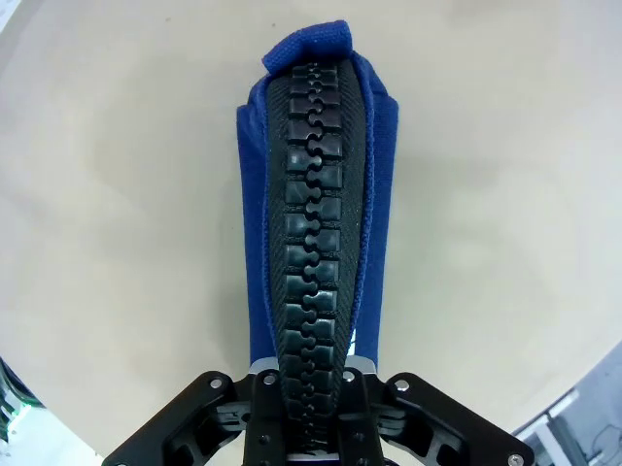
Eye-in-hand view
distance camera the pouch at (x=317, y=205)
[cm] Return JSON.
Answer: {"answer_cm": 7.6}
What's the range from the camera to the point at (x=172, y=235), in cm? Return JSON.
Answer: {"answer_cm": 19.0}
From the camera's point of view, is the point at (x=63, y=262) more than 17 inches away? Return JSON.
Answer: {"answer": false}
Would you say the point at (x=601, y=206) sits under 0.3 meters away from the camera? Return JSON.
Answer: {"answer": true}
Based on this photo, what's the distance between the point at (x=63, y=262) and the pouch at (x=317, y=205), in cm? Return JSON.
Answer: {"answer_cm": 21.2}
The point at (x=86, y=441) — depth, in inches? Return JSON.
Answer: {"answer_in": 10.2}
